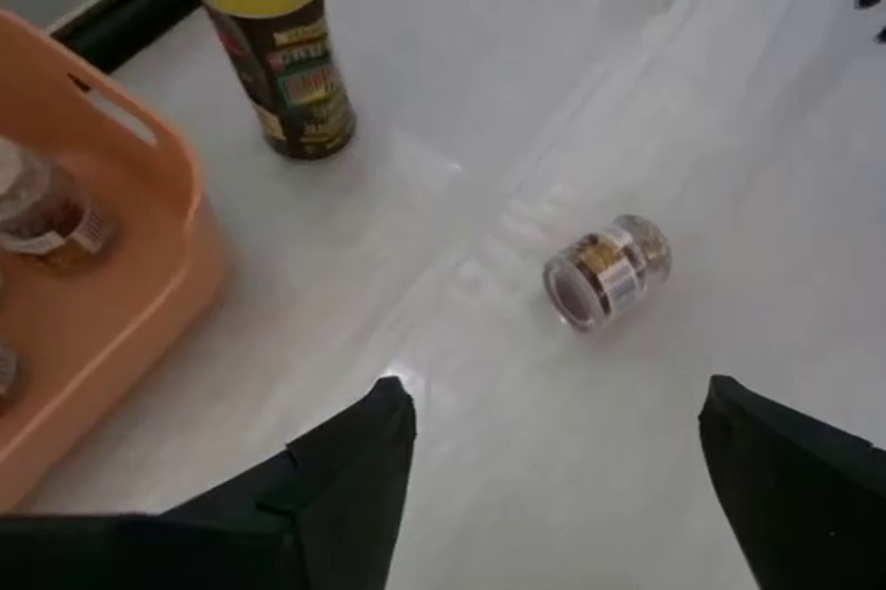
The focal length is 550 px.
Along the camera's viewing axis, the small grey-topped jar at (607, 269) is 10 inches out.
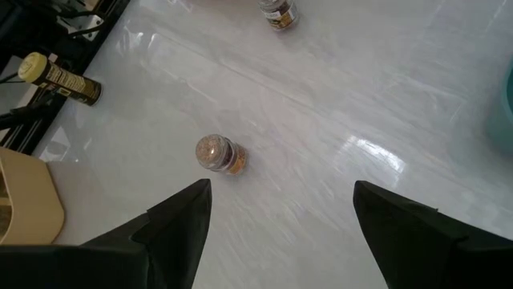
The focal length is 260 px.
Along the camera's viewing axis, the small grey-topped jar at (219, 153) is 11 inches out.
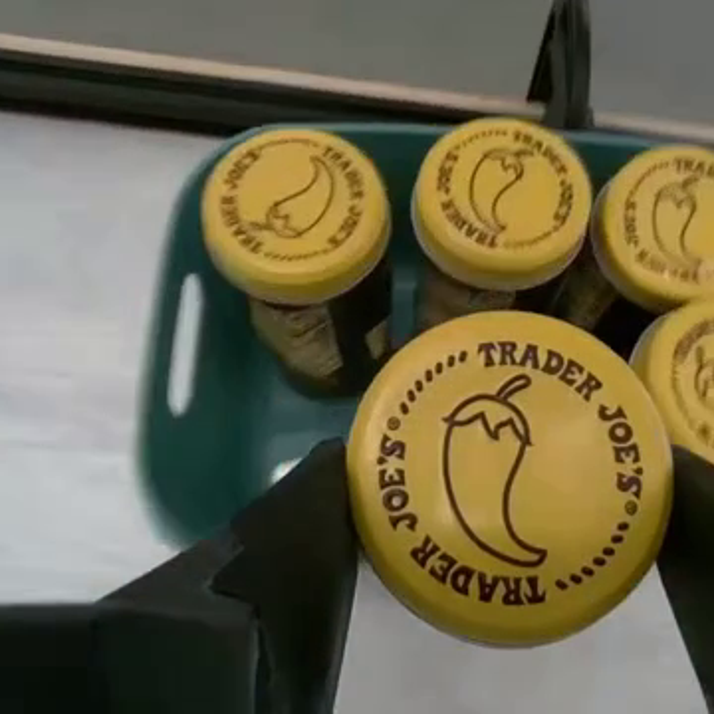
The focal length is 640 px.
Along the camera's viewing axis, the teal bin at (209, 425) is 9 inches out.
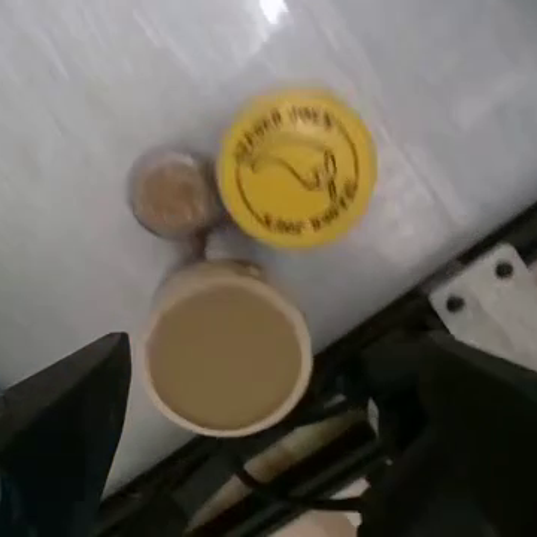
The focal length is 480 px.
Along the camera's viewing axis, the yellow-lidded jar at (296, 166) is 6 inches out.
